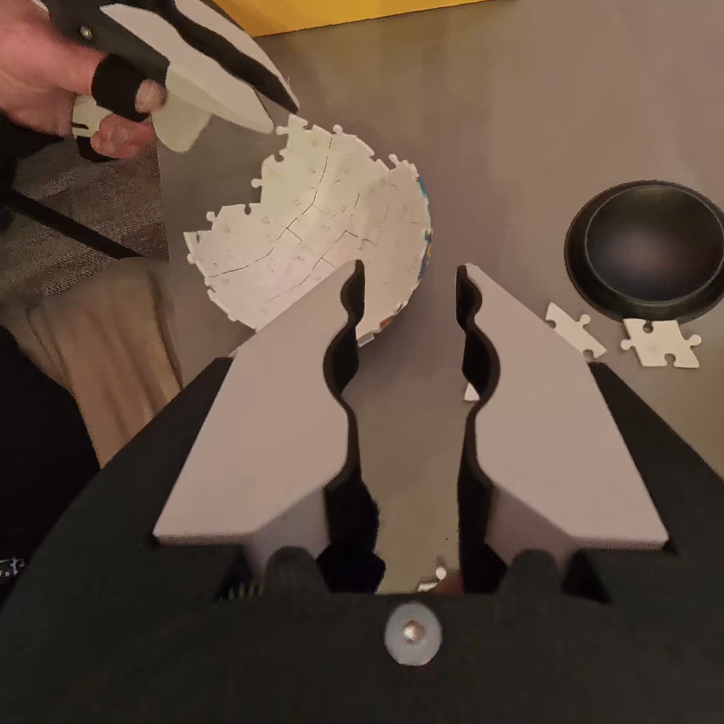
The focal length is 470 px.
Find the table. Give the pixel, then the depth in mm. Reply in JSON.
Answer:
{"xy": [699, 55], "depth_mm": 258}

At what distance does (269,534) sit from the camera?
0.223ft

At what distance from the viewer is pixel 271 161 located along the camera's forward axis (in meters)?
0.284

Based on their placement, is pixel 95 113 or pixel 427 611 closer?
pixel 427 611

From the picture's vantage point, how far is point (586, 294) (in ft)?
0.842

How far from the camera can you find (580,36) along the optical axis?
28.8 centimetres

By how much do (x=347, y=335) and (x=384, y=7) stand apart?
14.04 inches

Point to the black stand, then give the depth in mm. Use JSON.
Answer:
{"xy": [651, 255], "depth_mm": 238}

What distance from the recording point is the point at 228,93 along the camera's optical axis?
24.6 cm

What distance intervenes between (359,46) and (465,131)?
125 millimetres

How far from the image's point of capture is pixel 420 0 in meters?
0.325

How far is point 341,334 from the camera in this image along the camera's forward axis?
0.335 feet

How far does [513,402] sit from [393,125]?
30.4 centimetres

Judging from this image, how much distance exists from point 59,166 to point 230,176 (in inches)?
58.72

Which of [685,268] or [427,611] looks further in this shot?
[685,268]

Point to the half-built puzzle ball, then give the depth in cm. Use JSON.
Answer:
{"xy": [318, 230], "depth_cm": 30.2}

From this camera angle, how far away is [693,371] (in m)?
0.233

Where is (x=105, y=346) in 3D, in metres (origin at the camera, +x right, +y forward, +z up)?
(-0.194, 0.385, 0.015)

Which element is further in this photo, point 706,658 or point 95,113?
point 95,113

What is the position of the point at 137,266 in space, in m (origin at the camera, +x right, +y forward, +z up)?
(-0.191, 0.422, 0.086)
